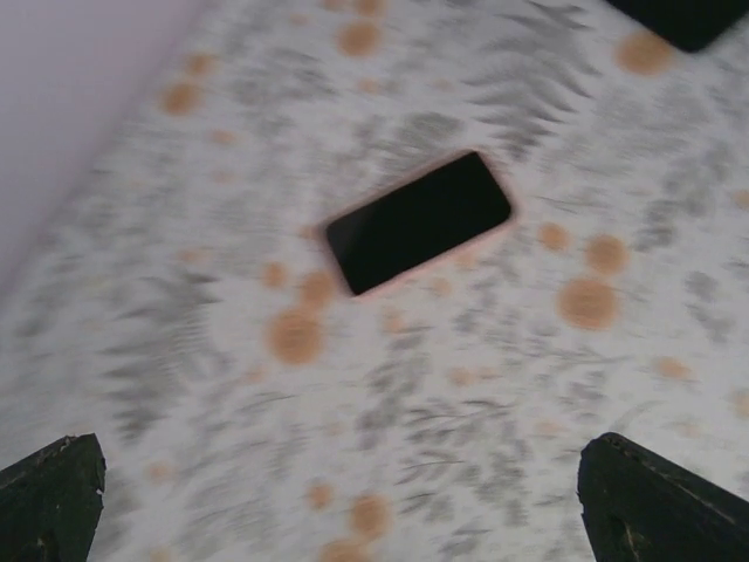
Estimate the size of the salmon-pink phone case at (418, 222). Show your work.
Physical span ≈ 15.6 cm
Edge pixels: (330, 265), (506, 180)
Span in the image = √((506 - 330)² + (265 - 180)²) = 195 px
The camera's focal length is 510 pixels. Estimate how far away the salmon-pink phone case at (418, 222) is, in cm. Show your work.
Distance from the camera = focal length × physical span / span in the image = 510 × 15.6 / 195 = 40.8 cm
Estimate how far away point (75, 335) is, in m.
0.446
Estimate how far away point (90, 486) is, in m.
0.091
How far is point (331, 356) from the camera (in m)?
0.395
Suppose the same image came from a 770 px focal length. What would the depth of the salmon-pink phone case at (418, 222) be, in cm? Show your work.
Distance from the camera = focal length × physical span / span in the image = 770 × 15.6 / 195 = 61.6 cm
